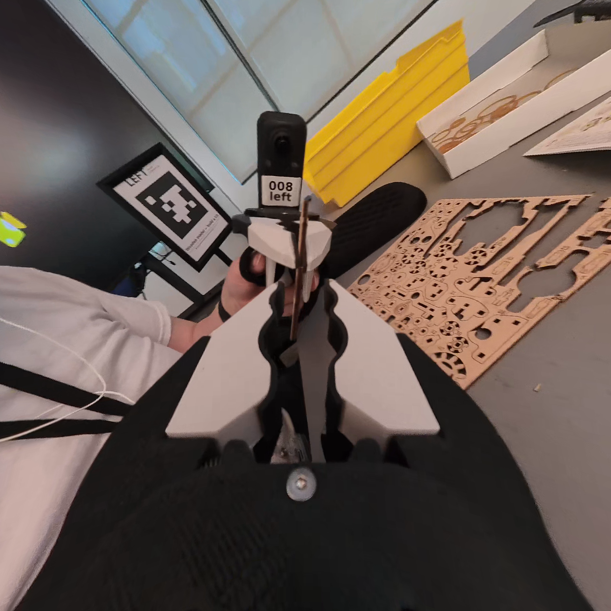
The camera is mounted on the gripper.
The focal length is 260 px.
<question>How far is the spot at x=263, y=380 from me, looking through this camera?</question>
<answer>Approx. 7.7 centimetres</answer>
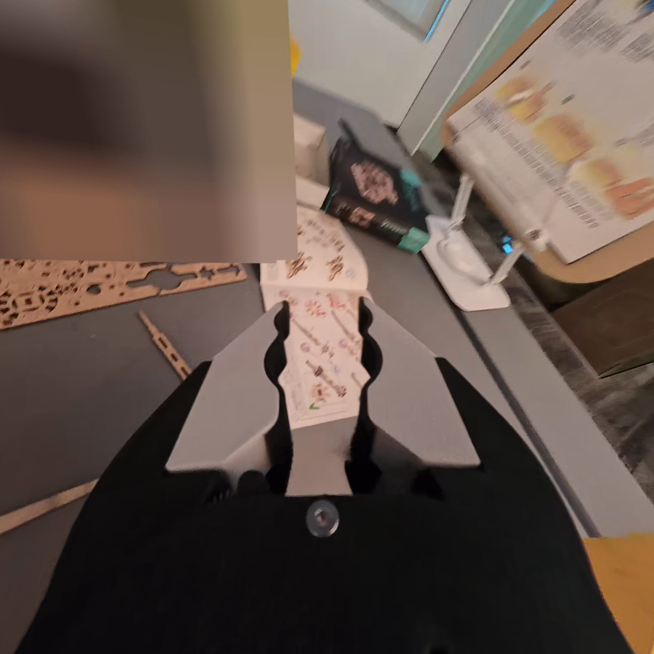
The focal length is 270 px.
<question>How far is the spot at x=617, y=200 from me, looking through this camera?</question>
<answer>Approx. 29.3 centimetres</answer>
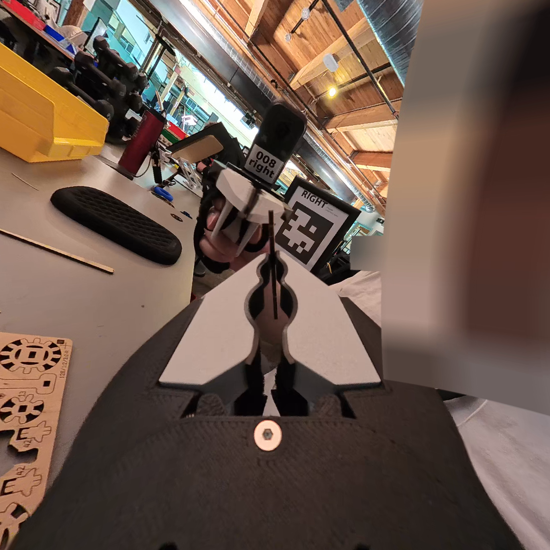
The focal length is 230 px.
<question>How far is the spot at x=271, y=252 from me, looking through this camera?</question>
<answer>Approx. 13.2 centimetres</answer>
